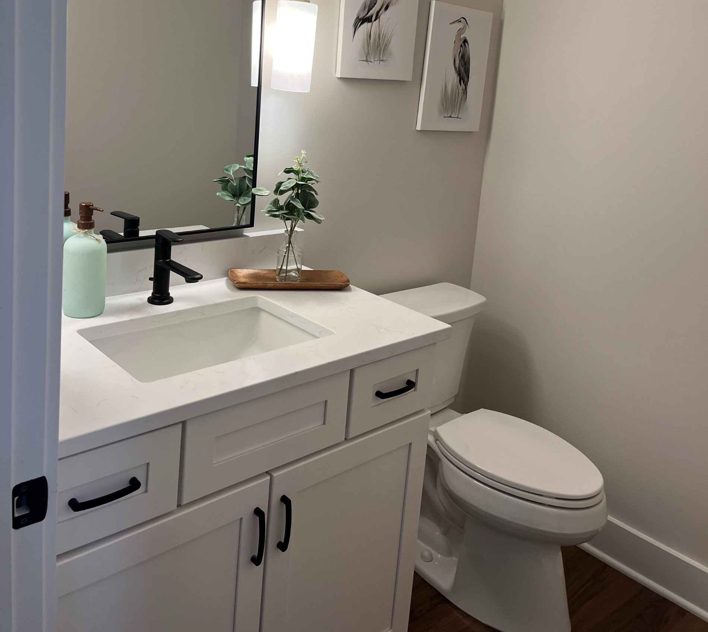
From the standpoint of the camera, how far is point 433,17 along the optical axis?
1911 mm

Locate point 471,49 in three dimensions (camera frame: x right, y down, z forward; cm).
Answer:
(36, -82, 208)

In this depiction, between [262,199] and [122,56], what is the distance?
48 centimetres

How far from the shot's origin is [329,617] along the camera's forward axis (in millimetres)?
1448

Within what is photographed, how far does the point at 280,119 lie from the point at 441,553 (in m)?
1.35

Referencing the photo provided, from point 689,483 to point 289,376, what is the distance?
1.41 meters

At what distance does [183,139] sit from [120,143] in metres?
0.15

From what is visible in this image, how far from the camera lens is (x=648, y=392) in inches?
79.1

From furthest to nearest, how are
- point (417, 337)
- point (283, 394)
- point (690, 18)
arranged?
1. point (690, 18)
2. point (417, 337)
3. point (283, 394)

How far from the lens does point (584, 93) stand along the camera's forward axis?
6.65ft

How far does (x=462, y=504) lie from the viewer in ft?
5.81

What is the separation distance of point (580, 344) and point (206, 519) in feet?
4.71

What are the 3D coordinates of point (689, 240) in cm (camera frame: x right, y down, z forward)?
(93, -21, 186)

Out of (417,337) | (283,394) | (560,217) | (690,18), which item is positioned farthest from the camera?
(560,217)

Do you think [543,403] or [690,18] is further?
[543,403]

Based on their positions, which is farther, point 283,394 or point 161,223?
point 161,223

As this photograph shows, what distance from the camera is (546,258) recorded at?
2.20 meters

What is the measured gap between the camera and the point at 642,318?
6.53 feet

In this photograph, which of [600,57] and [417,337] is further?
[600,57]

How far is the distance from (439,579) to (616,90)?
4.97ft

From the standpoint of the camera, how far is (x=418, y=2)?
1869 mm

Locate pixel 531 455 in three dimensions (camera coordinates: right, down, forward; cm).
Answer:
(47, 37, 181)

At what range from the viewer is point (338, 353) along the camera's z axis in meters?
1.25
